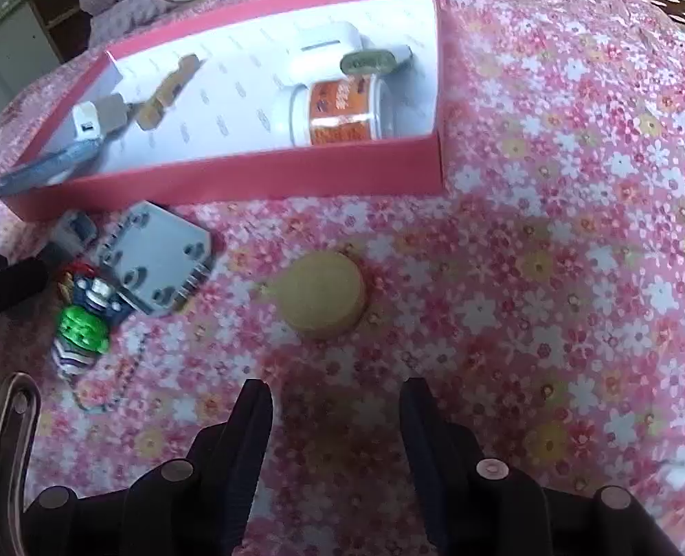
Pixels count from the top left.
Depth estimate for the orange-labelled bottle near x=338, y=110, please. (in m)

That's 0.15 m.

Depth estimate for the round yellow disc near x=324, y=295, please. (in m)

That's 0.14 m.

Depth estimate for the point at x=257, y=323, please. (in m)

That's 0.16 m.

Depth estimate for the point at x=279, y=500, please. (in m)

That's 0.12 m.

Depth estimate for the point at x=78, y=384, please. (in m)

That's 0.16 m.

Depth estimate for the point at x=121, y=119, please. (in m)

That's 0.25 m.

